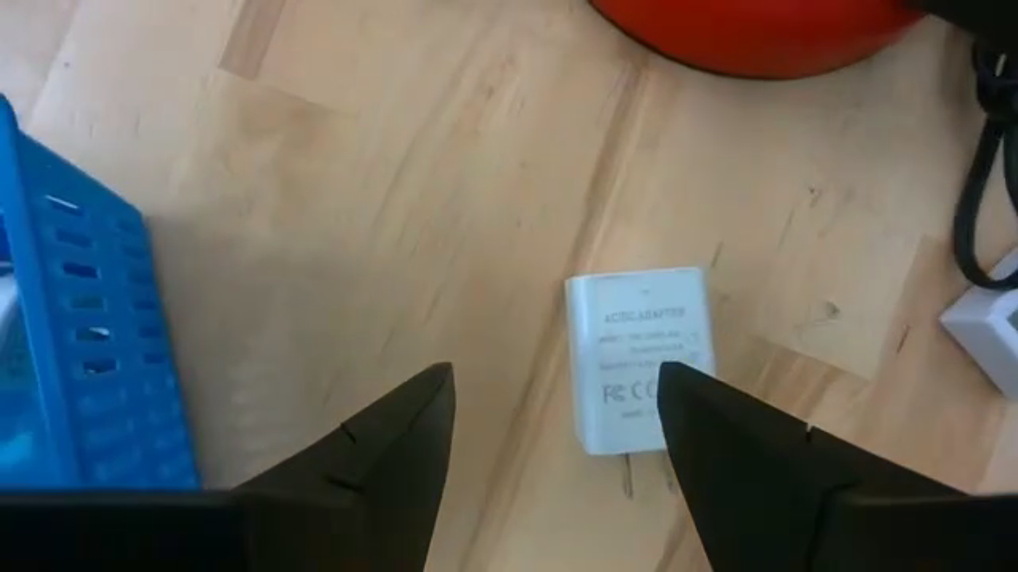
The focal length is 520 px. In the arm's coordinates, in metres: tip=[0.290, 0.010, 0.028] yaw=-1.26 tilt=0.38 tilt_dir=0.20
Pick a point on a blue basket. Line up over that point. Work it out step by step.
Blue basket: at (93, 423)
Going straight down, the gripper lands at: (542, 359)
Offset right in the picture: about -0.097 m
Offset up in the picture: about -0.009 m
Picture right, in the arm's axes = (cos(yaw), sin(yaw)) = (cos(-1.26), sin(-1.26)) = (0.306, -0.952)
Picture up, in the arm's axes = (-sin(yaw), cos(yaw)) = (0.952, 0.306)
Move = offset right * picture right + offset up * picture up = -0.097 * (0.306, -0.952) + (-0.009) * (0.952, 0.306) = (-0.038, 0.090) m
New position = tip + move = (0.290, 0.010) + (-0.038, 0.090) = (0.252, 0.100) m
Length of the move = sqrt((-0.038)^2 + 0.090^2) = 0.098 m
Lined up already (within 0.02 m)? 0.098 >= 0.02, so no
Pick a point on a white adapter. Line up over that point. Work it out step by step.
White adapter: at (638, 310)
Going straight down, the gripper lands at: (542, 359)
Offset right in the picture: about 0.024 m
Offset up in the picture: about 0.014 m
Picture right, in the arm's axes = (cos(yaw), sin(yaw)) = (cos(-1.26), sin(-1.26)) = (0.306, -0.952)
Picture up, in the arm's axes = (-sin(yaw), cos(yaw)) = (0.952, 0.306)
Move = offset right * picture right + offset up * picture up = 0.024 * (0.306, -0.952) + 0.014 * (0.952, 0.306) = (0.021, -0.019) m
New position = tip + move = (0.290, 0.010) + (0.021, -0.019) = (0.311, -0.009) m
Length of the move = sqrt(0.021^2 + (-0.019)^2) = 0.028 m
Lined up already (within 0.02 m)? 0.028 >= 0.02, so no
